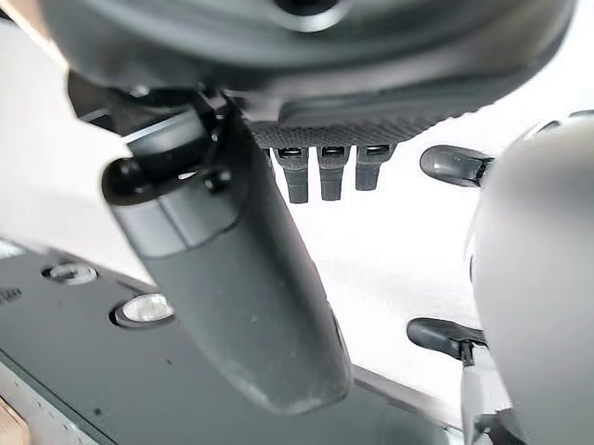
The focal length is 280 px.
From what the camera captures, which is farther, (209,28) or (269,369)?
(269,369)

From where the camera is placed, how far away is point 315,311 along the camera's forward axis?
7.2 centimetres

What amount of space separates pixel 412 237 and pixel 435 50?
560mm

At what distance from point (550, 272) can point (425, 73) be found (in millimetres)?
136

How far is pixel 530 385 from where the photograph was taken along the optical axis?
13.4cm

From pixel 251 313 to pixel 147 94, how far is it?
48 millimetres

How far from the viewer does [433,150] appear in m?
0.517

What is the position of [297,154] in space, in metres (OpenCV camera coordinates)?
(0.002, -0.038, 0.140)

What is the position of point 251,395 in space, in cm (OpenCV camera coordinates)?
(-1.1, 4.5, 7.5)

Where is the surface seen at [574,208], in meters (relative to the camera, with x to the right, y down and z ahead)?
(0.130, -0.010, 0.126)

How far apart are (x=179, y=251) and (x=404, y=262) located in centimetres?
57.6

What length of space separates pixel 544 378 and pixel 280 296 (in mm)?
147

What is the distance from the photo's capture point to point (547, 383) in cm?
12.6

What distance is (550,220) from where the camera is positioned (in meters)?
0.132

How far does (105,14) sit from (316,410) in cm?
10.0

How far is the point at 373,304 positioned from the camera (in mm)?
609

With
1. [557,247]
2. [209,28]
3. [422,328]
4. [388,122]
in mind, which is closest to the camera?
[209,28]

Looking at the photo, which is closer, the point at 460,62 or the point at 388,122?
the point at 460,62

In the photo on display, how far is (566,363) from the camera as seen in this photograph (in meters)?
0.119

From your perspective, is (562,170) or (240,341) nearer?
(240,341)

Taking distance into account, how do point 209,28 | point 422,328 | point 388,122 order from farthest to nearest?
point 422,328
point 388,122
point 209,28

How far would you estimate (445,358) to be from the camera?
0.561m

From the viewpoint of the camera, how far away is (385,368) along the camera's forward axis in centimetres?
61.8
